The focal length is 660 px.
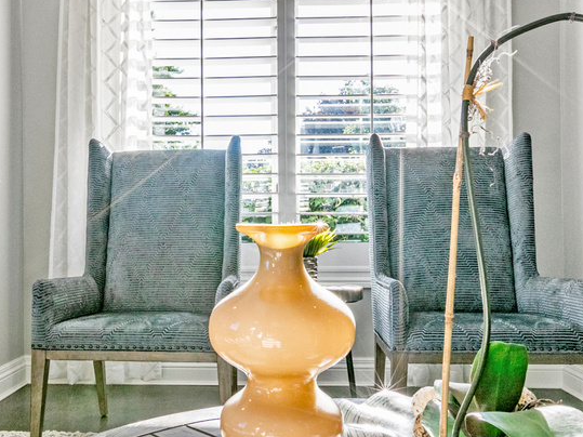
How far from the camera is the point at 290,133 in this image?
3542mm

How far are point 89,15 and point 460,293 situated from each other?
2.28m

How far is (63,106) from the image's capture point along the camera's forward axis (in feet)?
10.9

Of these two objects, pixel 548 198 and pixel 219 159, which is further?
pixel 548 198

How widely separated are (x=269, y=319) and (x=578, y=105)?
3.10 m

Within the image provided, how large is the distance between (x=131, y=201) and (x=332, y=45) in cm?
148

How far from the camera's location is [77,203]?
3.29 meters

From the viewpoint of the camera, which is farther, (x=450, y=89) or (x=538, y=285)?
(x=450, y=89)

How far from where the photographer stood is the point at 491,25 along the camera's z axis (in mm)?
3430

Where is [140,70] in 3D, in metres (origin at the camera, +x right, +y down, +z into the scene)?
(-0.79, -0.77, 3.37)

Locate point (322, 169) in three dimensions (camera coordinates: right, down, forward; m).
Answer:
(0.16, -0.26, 3.53)

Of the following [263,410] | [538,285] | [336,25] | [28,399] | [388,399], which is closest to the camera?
[263,410]

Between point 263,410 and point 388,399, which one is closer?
point 263,410

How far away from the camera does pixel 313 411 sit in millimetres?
709

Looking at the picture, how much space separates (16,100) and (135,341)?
1869 mm

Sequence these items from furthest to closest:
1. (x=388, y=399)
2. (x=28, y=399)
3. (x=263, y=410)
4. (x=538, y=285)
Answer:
1. (x=28, y=399)
2. (x=538, y=285)
3. (x=388, y=399)
4. (x=263, y=410)

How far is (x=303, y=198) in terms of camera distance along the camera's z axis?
11.6 feet

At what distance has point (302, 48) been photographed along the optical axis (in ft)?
11.6

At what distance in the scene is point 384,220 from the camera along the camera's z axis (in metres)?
2.64

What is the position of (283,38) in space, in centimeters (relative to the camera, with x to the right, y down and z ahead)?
(-5, -97, 356)

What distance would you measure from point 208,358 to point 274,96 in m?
1.78

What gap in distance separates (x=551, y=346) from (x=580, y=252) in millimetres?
1316

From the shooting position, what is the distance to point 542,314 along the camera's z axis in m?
2.45
